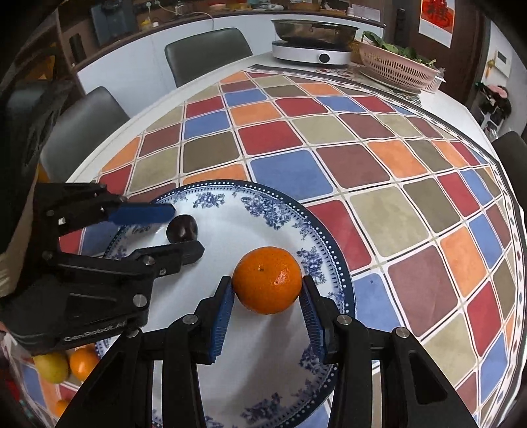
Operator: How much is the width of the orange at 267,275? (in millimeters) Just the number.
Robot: 37
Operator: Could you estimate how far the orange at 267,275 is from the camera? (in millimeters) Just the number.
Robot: 101
